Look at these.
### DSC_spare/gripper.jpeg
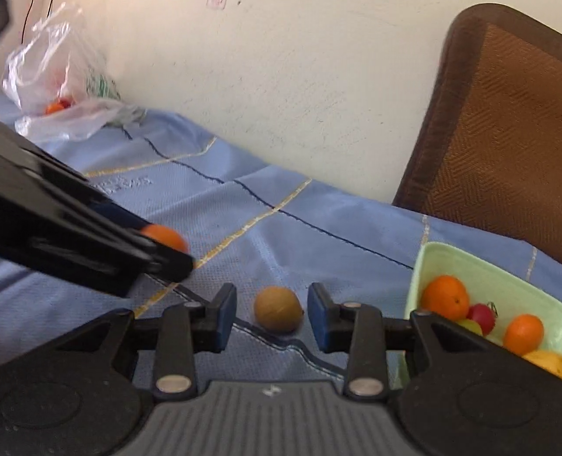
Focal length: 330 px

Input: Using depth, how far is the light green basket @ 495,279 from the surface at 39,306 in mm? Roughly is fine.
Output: 317
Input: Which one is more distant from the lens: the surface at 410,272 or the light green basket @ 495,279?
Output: surface at 410,272
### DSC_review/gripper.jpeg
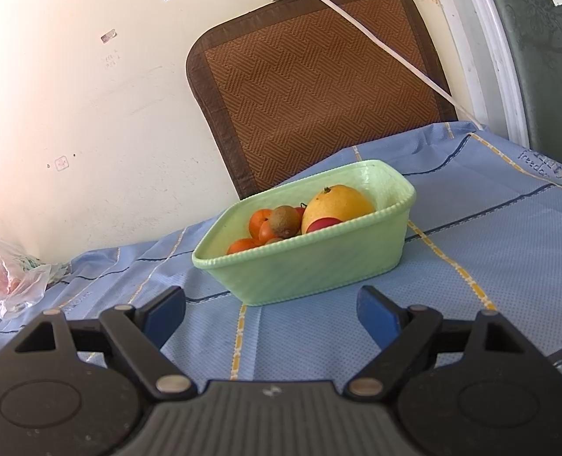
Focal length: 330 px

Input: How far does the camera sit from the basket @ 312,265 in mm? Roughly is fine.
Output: 217
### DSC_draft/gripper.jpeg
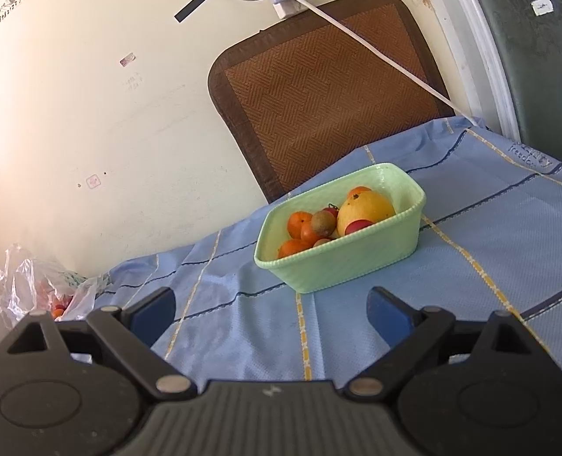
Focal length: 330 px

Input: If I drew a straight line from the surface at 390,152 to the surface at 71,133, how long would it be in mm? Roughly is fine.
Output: 625
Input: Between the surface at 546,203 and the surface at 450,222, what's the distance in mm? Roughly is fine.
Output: 108
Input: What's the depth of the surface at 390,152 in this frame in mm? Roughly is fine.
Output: 523
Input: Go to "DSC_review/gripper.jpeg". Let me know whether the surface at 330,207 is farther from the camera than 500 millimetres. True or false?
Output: false
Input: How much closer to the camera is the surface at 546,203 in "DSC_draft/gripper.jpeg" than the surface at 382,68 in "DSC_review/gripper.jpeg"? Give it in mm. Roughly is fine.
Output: 200
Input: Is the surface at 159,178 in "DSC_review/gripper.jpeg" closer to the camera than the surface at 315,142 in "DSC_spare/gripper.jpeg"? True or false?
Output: false
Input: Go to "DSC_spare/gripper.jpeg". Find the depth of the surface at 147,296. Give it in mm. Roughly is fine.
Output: 182
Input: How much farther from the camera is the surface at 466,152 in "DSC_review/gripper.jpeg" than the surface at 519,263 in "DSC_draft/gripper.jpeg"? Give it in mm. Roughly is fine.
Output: 156
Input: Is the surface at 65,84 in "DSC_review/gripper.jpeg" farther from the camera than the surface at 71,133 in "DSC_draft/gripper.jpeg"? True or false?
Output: false
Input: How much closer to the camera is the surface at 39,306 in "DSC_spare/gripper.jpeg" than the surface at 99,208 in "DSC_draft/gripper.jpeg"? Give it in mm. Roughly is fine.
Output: 476
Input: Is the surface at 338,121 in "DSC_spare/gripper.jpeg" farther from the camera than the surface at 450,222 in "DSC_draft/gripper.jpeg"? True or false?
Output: true
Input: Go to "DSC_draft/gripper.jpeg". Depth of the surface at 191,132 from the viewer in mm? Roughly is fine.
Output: 555
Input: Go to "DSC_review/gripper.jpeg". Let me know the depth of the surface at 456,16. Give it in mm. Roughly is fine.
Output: 381
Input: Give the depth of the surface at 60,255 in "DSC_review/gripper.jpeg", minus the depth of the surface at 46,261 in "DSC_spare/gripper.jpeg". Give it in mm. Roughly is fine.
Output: 516
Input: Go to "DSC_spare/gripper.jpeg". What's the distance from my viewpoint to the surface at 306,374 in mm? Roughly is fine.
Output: 161
